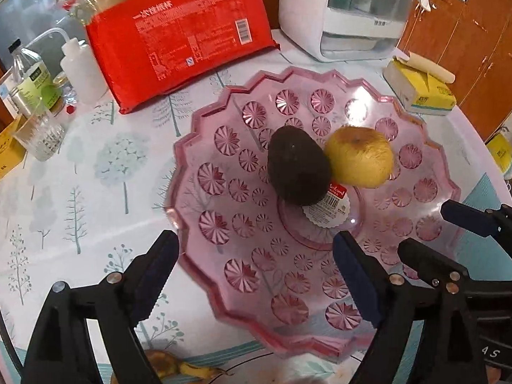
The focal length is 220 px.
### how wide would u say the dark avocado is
around 2.2 in

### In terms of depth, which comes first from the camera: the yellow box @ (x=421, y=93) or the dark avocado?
the dark avocado

